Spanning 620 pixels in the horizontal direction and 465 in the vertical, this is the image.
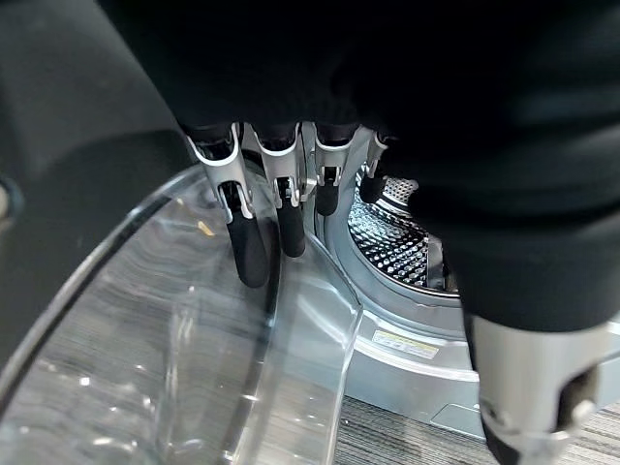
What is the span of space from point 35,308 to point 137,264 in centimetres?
3.9

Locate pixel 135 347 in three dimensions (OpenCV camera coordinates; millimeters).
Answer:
(-80, 43, 134)

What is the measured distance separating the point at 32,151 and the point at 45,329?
0.236ft

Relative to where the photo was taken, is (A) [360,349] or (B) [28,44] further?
(A) [360,349]

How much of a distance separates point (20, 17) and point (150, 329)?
0.448 ft

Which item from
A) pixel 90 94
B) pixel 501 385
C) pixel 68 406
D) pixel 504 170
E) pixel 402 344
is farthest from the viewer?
pixel 402 344

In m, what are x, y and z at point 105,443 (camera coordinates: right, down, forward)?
(-0.082, 0.075, 0.117)

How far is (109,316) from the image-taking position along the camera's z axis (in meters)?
0.13

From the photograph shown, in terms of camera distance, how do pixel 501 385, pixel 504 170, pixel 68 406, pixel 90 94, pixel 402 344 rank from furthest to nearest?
pixel 402 344, pixel 90 94, pixel 68 406, pixel 501 385, pixel 504 170

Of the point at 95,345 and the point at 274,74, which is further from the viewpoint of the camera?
the point at 95,345

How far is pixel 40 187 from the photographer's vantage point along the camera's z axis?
123mm

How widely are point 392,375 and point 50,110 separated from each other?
47.3 cm

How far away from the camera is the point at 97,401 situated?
11.9 cm

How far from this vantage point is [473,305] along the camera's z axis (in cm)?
7.4

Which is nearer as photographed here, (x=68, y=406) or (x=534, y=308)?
(x=534, y=308)

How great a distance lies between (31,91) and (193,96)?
0.334 ft

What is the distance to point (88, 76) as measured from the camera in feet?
0.45

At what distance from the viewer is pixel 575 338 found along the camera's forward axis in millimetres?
66

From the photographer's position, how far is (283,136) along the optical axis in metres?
0.11

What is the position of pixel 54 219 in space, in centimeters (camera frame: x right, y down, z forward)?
(-10.7, -1.2, 12.4)

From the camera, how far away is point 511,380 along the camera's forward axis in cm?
7.7

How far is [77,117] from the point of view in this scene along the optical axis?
13.5 cm

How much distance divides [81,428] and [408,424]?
519mm
